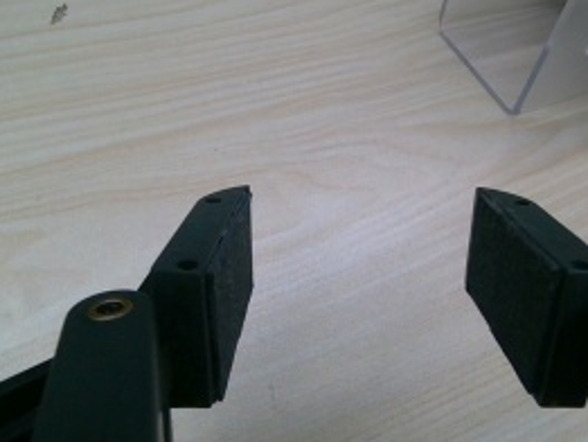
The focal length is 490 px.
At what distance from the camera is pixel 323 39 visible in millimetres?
238

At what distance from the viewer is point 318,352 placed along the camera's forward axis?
0.15m

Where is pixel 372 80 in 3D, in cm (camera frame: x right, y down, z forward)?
(3.6, -6.4, 22.3)

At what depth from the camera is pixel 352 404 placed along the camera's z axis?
145 millimetres

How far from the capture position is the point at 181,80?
0.719ft

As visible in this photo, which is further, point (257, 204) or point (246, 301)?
point (257, 204)

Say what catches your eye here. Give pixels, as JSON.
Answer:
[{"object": "clear stand", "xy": [528, 48]}]

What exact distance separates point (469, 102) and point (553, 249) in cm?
15.3

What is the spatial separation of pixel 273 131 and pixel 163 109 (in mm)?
47

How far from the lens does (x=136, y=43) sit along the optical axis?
231mm

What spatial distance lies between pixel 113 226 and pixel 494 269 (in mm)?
132

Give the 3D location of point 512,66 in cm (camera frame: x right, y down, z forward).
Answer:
(10.5, -7.4, 22.7)

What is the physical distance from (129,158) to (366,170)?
9.2 cm

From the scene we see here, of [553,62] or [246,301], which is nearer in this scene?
[246,301]

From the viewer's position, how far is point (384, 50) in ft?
0.77

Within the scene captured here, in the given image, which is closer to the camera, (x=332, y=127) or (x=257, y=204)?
(x=257, y=204)

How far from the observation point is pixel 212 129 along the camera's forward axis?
8.01 inches

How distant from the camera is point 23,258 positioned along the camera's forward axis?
0.558 ft
